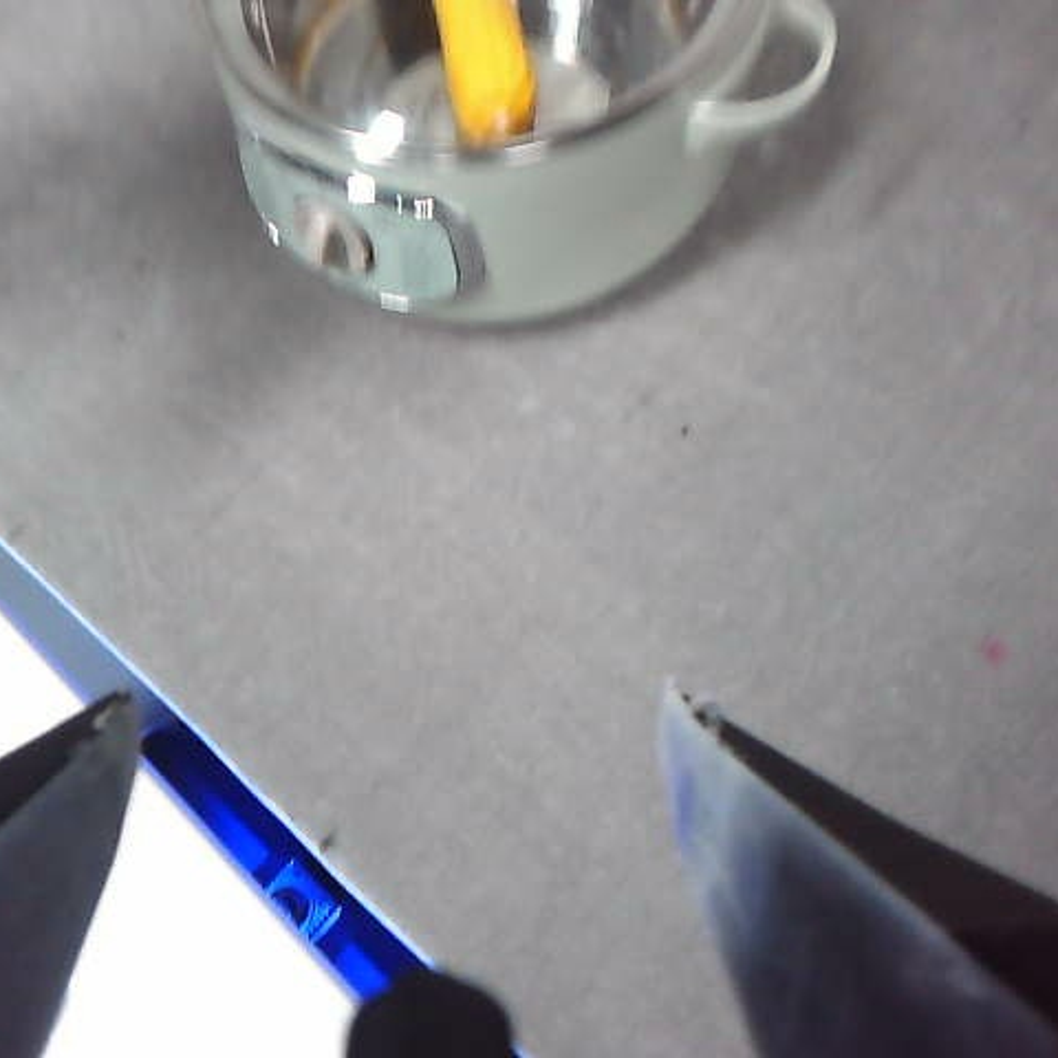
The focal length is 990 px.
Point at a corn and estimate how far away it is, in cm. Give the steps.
Pixel: (483, 65)
Opposite edges: (446, 78), (532, 59)
Size in pixels = √((532 − 446)² + (78 − 59)²) = 88 px
Real size ≈ 3.9 cm
Distance = focal length × real size ÷ size in pixels = 990 × 3.9 ÷ 88 = 43.9 cm
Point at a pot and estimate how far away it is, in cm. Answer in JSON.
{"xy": [510, 208], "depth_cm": 39.3}
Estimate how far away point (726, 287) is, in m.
0.49
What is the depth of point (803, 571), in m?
0.44
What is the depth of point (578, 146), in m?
0.37
